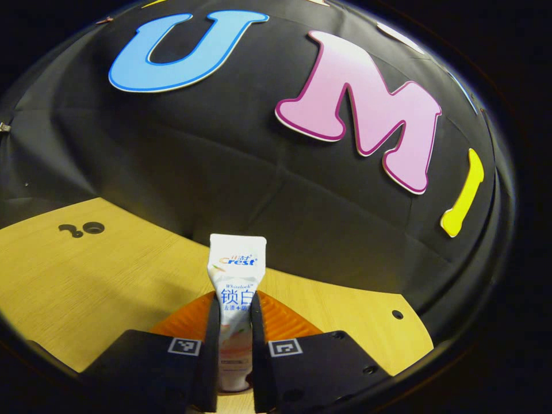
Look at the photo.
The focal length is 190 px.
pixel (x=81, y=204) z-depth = 10.8 in
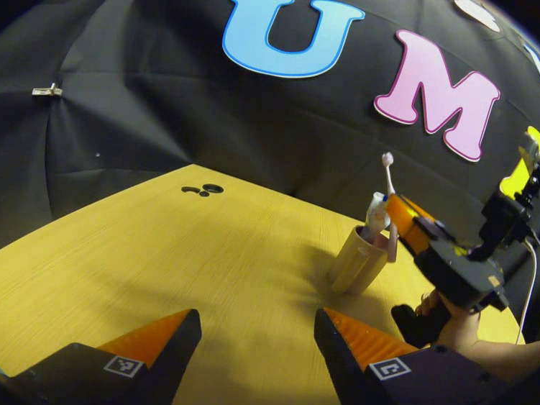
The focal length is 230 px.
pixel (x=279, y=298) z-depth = 10.8 in
